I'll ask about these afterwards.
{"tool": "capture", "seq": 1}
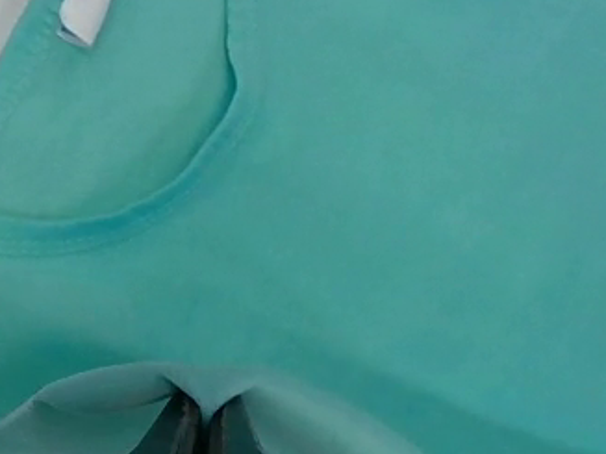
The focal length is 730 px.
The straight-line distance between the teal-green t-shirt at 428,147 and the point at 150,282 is 138 millimeters.
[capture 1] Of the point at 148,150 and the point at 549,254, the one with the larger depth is the point at 549,254.
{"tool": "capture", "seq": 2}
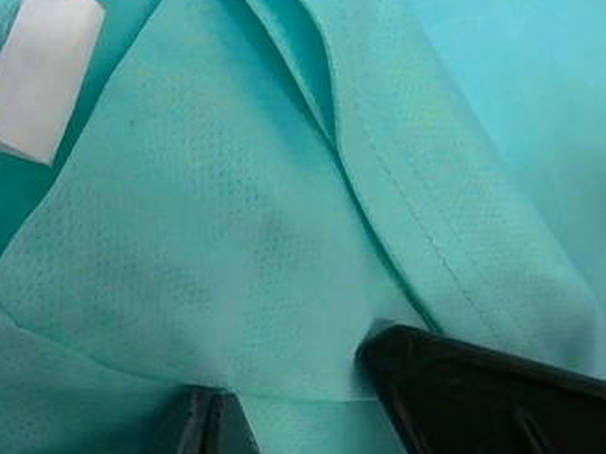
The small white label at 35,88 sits 119 millimeters from the camera.
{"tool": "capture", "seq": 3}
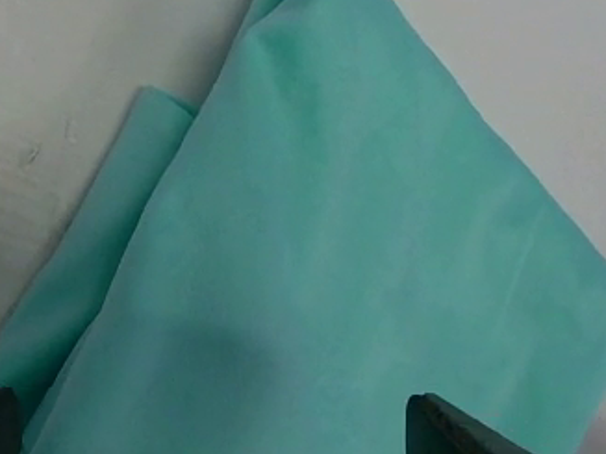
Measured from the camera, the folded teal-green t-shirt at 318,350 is 232 millimeters away.
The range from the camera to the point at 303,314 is 226 millimeters.
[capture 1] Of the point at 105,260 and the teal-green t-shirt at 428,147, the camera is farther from the teal-green t-shirt at 428,147.
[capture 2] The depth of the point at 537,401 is 143 millimeters.
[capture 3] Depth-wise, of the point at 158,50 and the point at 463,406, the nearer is the point at 158,50.
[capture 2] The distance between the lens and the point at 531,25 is 194 millimeters.
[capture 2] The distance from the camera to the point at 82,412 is 126 millimeters.
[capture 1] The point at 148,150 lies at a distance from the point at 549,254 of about 200 millimeters.
